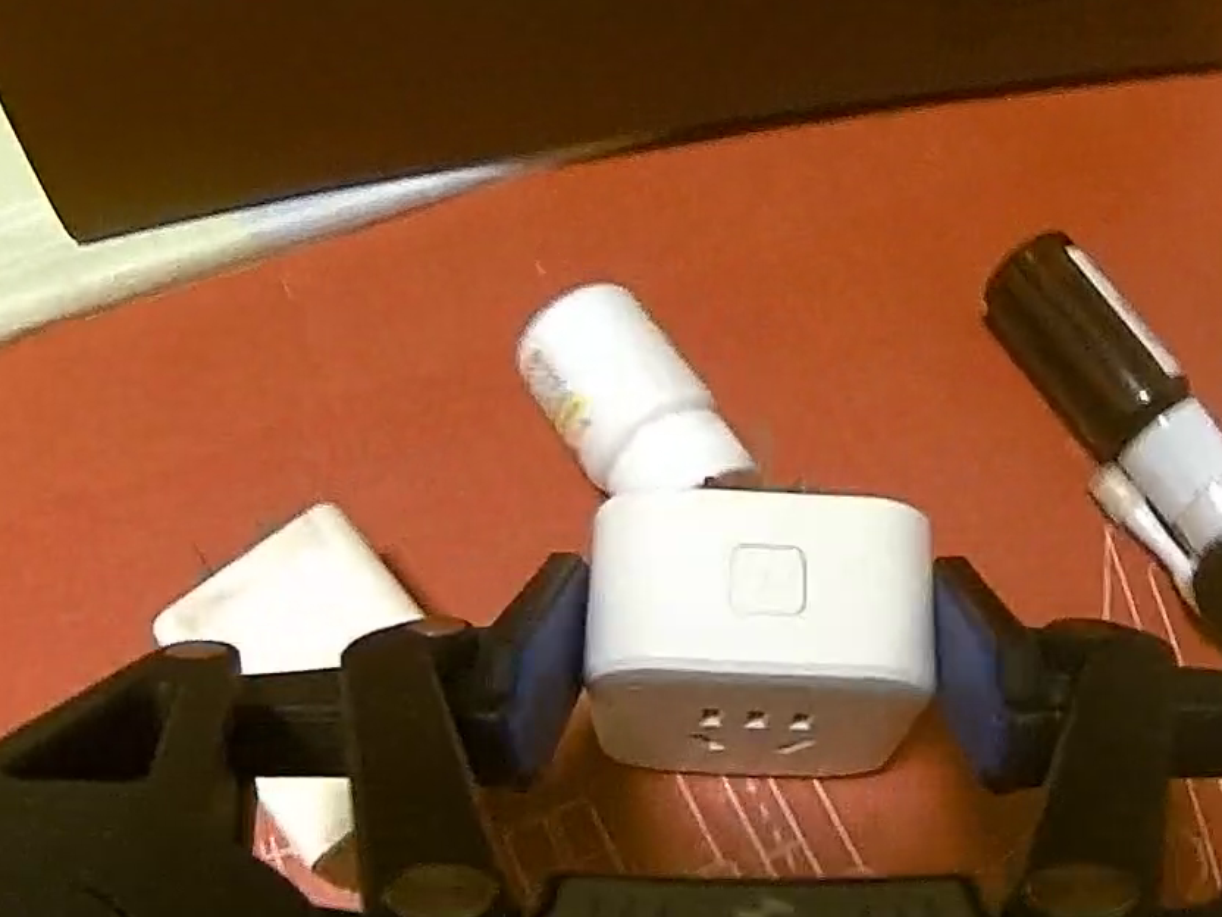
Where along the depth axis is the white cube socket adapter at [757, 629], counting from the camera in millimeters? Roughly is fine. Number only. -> 123
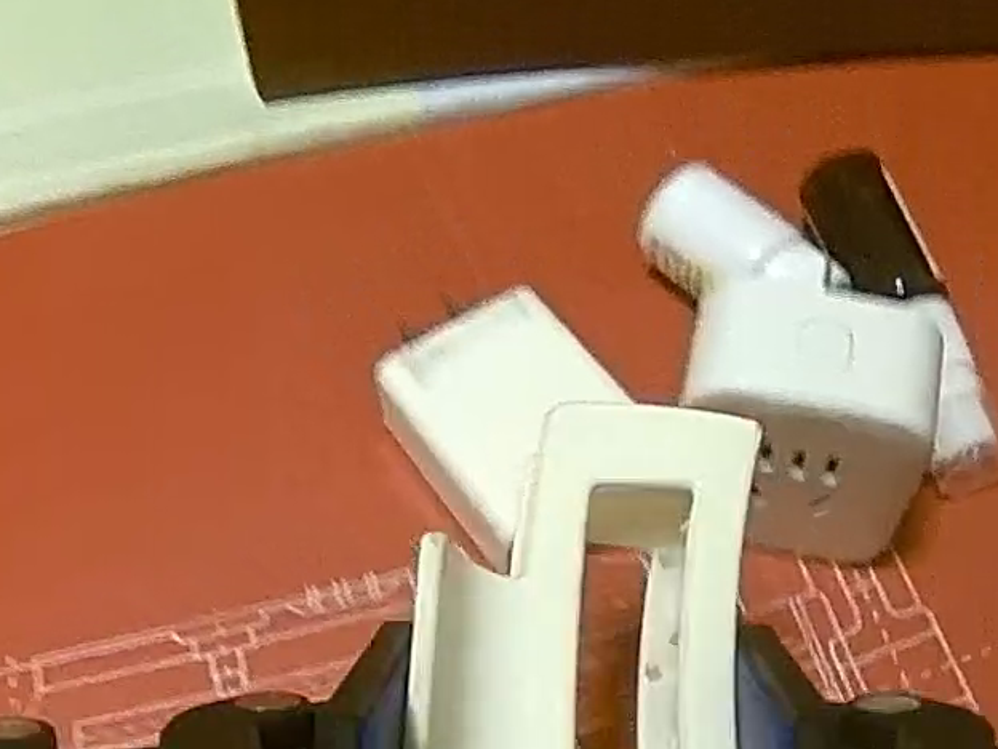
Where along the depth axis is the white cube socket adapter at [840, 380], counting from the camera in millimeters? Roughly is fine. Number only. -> 211
